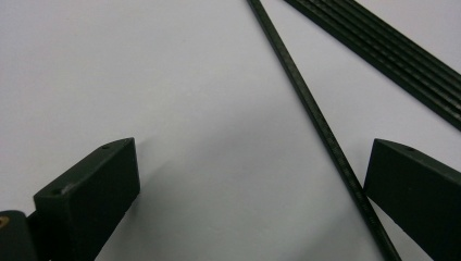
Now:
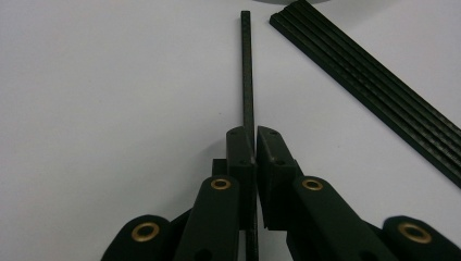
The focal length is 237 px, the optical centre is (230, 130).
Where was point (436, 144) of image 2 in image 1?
[394, 60]
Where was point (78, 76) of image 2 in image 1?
[57, 16]
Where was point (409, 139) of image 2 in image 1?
[367, 57]
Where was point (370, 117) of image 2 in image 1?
[330, 41]
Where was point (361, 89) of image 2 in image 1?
[322, 15]
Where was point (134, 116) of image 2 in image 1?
[105, 46]
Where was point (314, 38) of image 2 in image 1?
out of view
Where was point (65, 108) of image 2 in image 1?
[44, 41]
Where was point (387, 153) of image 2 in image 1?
[344, 70]
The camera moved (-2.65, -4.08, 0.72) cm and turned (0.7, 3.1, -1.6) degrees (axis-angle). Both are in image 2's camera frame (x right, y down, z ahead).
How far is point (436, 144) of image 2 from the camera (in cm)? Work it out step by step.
Same point in image 1: (394, 60)
Lens distortion: small
Without the rotation = (394, 60) rotated by (-0.7, -3.1, 1.6) degrees = (377, 70)
Shift in y = 70 - 144 = -74 px
Pixels from centre = 70 - 130 = -60 px
Depth = (focal length × move down - pixels from centre × move ahead) / shift = (237 × (-4.08) - (-60) × 0.72) / (-74) = (-966.96 - (-43.2)) / (-74) = -923.76 / (-74) = 12.5 cm
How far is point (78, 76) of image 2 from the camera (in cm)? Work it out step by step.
Same point in image 1: (57, 16)
Lens distortion: small
Without the rotation = (57, 16) rotated by (-0.7, -3.1, 1.6) degrees = (41, 10)
Shift in y = 10 - 76 = -66 px
Pixels from centre = 10 - 130 = -120 px
Depth = (focal length × move down - pixels from centre × move ahead) / shift = (237 × (-4.08) - (-120) × 0.72) / (-66) = (-966.96 - (-86.4)) / (-66) = -880.56 / (-66) = 13.3 cm
